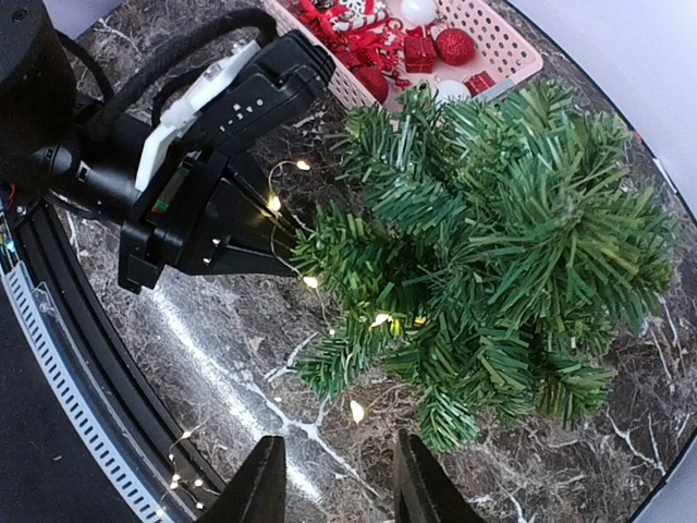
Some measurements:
The camera is separated from the point at (254, 163) by 18.9cm.
Straight-line distance, the point at (619, 293) to the point at (474, 174): 8.4cm.
From the viewpoint of this photo, the point at (272, 101) is 11.8cm away.
Looking through the camera, the point at (569, 174) is about 11.4cm away.
The actual distance between the point at (272, 101) and the point at (555, 151) is close to 10.6cm.
In camera coordinates, the point at (474, 174) has a depth of 16.2cm.
The nearer to the camera, of the point at (415, 47) and the point at (555, 151), is the point at (555, 151).
The distance from the camera to the point at (619, 293) is 11.3cm.
